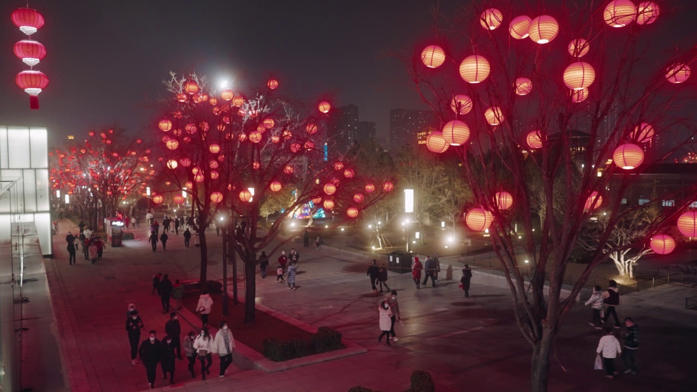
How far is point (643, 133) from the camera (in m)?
7.191
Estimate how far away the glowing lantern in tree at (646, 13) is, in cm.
656.2
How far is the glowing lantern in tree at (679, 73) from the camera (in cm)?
660.2
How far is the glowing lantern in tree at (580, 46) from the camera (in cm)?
687.9
